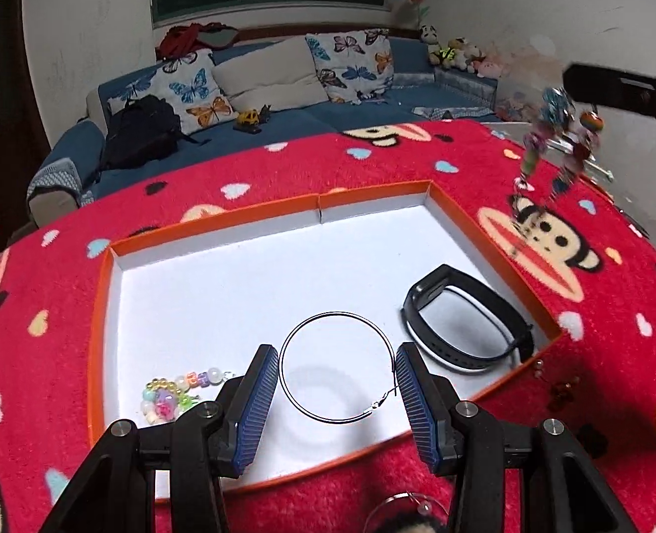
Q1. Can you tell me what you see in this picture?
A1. A gripper's two jaws are at a thin metal hoop above a white box lid with orange edges that holds a black wristband and a colourful beaded bracelet, on a red monkey-print cloth with a blue sofa behind.

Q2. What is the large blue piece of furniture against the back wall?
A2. A sofa

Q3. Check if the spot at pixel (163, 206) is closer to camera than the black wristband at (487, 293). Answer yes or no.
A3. no

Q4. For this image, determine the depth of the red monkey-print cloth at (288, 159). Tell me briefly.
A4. Looks like 363 millimeters.

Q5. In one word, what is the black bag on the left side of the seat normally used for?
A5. Carrying

